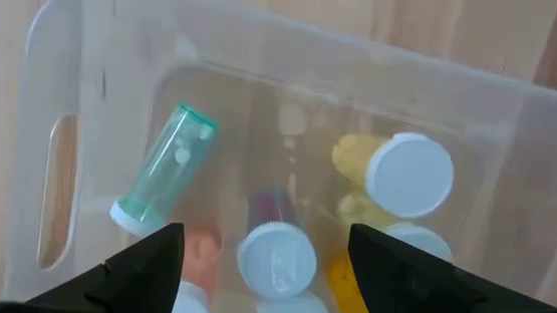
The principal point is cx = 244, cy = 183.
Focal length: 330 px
<question>How far is the teal bottle from the closed-fingertip point along each camera axis (x right, y down, z forward)? Report x, y, z in m, measured from the fingertips.</question>
<answer>[-0.048, -0.025, 0.046]</answer>
